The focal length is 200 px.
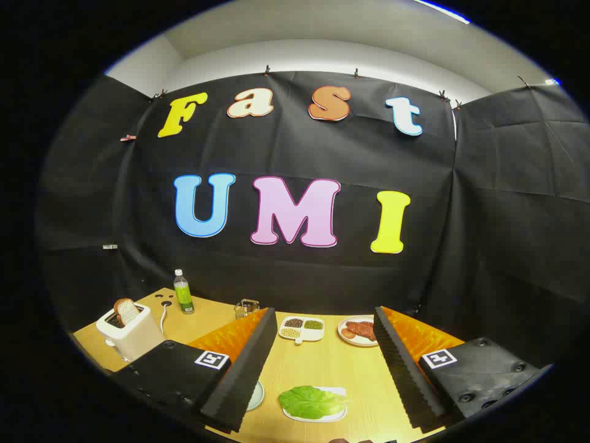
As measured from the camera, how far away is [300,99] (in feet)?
2.667

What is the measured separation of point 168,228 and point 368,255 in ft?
3.175

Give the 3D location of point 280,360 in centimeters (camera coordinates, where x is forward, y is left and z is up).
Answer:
(45.3, 6.5, -45.7)

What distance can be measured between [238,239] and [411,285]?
82.9cm

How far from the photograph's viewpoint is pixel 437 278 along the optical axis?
76.2 cm

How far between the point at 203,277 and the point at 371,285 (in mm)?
785

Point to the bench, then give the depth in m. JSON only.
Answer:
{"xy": [324, 369], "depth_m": 0.406}

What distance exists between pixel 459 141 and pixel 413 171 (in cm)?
42.0

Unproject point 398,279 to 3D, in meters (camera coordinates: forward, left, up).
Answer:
(0.792, -0.463, -0.305)

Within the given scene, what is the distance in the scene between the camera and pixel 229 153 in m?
0.837

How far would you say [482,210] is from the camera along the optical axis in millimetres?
597

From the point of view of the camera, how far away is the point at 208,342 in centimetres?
8.7

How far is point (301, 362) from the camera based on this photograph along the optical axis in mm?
446

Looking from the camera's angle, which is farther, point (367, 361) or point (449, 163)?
point (449, 163)

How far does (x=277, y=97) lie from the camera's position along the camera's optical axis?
0.815 meters

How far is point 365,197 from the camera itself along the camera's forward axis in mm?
798

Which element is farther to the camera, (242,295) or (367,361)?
(242,295)

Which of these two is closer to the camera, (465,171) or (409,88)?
(465,171)
